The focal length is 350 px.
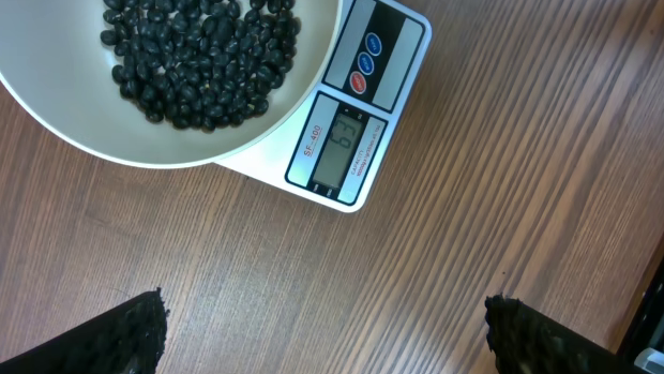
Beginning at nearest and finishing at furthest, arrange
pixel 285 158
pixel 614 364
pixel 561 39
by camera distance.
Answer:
1. pixel 614 364
2. pixel 285 158
3. pixel 561 39

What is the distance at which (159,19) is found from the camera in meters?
0.214

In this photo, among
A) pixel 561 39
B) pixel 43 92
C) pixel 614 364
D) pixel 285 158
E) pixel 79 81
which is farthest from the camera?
pixel 561 39

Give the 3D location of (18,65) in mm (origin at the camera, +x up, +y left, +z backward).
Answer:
(58, 150, -167)

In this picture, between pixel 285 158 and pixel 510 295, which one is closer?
pixel 285 158

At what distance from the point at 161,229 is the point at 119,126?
10.1cm

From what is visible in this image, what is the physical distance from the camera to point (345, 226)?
27.6 cm

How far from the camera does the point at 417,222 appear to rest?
279mm

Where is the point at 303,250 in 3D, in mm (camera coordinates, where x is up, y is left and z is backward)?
(-50, 22, -277)

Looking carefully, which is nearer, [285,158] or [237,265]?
[285,158]

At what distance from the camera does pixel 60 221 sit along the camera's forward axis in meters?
0.266

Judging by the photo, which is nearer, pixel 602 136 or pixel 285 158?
pixel 285 158

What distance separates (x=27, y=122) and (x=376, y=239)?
277mm

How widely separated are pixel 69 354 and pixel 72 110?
15.9cm

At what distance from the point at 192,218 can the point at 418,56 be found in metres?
0.209

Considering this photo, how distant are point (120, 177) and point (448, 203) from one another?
0.255 meters

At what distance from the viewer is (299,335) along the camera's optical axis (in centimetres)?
28.3

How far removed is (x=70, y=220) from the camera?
0.872 ft

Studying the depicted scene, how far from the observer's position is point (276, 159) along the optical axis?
24.7cm

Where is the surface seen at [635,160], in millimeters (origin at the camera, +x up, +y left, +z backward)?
(22, -251, -282)

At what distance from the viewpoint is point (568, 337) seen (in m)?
0.070

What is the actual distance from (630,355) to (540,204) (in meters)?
0.156

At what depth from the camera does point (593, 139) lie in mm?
278
